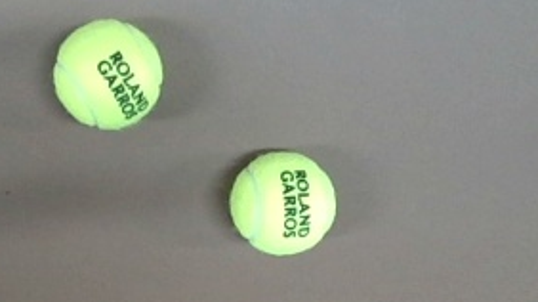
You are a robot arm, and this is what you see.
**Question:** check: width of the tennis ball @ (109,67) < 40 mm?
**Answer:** no

